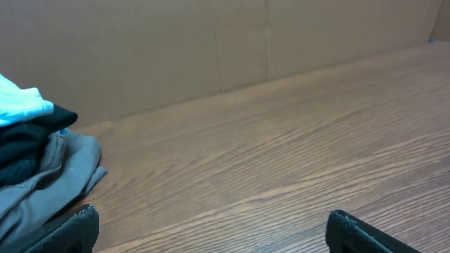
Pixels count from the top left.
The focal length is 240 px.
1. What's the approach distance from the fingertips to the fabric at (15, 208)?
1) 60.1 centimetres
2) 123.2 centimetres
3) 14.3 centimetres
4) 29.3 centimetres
3
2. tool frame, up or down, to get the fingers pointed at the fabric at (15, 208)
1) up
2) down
2
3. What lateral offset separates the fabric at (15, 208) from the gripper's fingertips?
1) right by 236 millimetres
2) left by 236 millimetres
2
